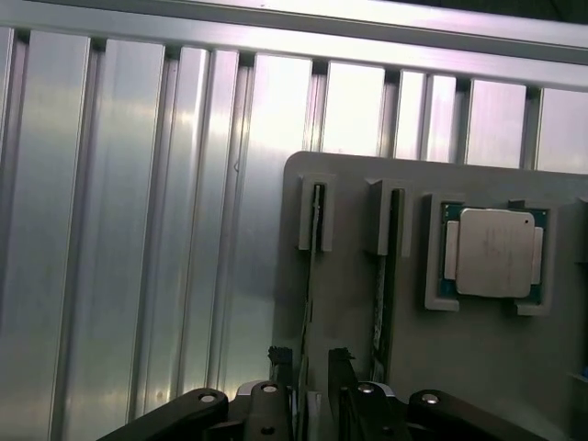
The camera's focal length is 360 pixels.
Input: From the camera, how far is the long narrow ram?
[A] 5.9 centimetres [B] 9.9 centimetres [C] 28.0 centimetres [D] 16.6 centimetres
Output: [D]
Input: From the camera, how far is the ribbed silver metal counter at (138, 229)?
[A] 19.1 centimetres [B] 3.6 centimetres [C] 10.9 centimetres [D] 6.3 centimetres
Output: [A]
Input: From the camera, how far is the twin board?
[A] 28.9 centimetres [B] 16.4 centimetres [C] 51.0 centimetres
Output: [B]
Input: From the camera, how far is the square silver chip?
[A] 89.5 centimetres [B] 30.2 centimetres [C] 17.6 centimetres [D] 52.0 centimetres
Output: [C]
Input: From the camera, how far is the flat grey plastic holder?
[A] 36.9 centimetres [B] 73.1 centimetres [C] 18.6 centimetres
Output: [C]
Input: How wide is the square silver chip from the gripper's point of view?
[A] 3.8 centimetres [B] 2.2 centimetres
Output: [A]
Input: I'm wondering how far the square silver chip at (496, 253) is from the ribbed silver metal counter.
[A] 18.3 centimetres [B] 8.7 centimetres
Output: [A]
